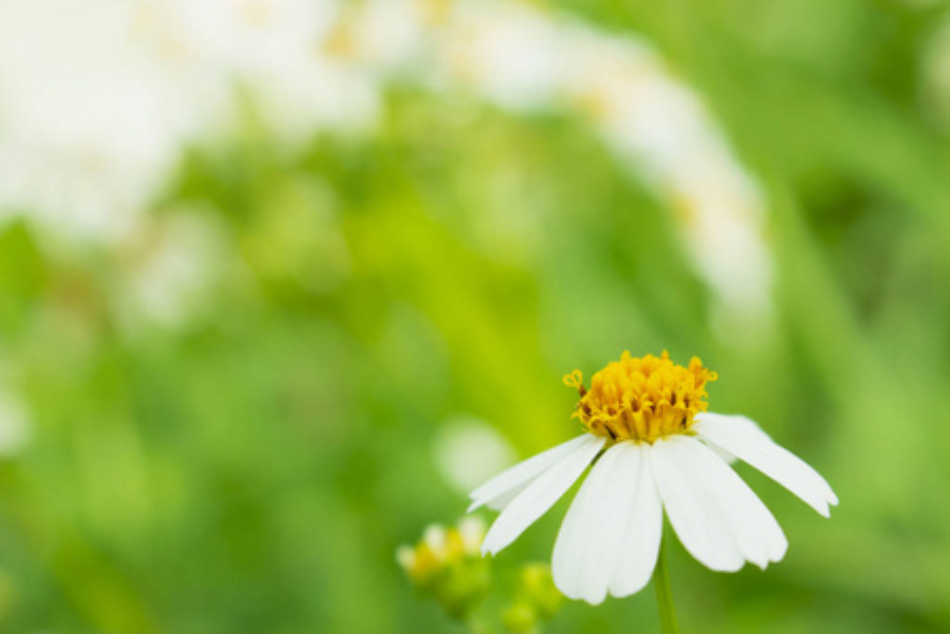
Input: Compute the real length of the white petal at pixel (x=594, y=529). Use a full sentence.
Output: Tip to tip, the white petal at pixel (x=594, y=529) measures about 1.2 cm.
Input: If you measured the daisy flower at pixel (x=651, y=480) with a tape, what would you get along its longest side? Use a full sentence.
Output: At full length, the daisy flower at pixel (x=651, y=480) measures close to 2.9 cm.
